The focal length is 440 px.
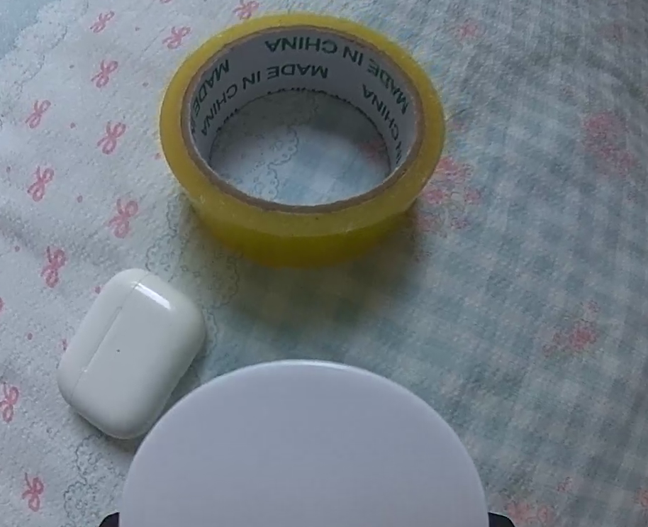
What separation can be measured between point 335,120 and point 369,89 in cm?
2.1

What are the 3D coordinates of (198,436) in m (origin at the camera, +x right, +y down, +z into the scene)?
(-0.020, 0.027, 0.063)

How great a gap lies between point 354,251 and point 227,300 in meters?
0.050

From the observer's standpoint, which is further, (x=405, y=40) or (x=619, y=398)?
(x=405, y=40)

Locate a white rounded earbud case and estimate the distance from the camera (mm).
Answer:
(130, 352), 135 mm

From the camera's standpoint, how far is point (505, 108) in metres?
0.192

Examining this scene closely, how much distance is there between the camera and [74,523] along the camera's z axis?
0.130 metres

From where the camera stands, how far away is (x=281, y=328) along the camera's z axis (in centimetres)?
15.7

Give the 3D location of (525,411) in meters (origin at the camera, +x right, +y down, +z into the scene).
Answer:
(0.083, 0.056, 0.154)

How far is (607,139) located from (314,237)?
7.31 inches

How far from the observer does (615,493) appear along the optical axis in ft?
0.487

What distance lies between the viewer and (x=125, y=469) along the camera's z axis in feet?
0.456

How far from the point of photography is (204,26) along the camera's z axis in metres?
0.188

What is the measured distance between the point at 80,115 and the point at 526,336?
0.217 meters

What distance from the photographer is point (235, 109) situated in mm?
176

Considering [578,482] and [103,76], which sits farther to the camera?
[103,76]

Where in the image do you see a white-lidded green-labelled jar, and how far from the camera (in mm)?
(304, 526), 60 mm

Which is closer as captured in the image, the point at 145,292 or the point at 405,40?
the point at 145,292

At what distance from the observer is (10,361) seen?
0.144 metres
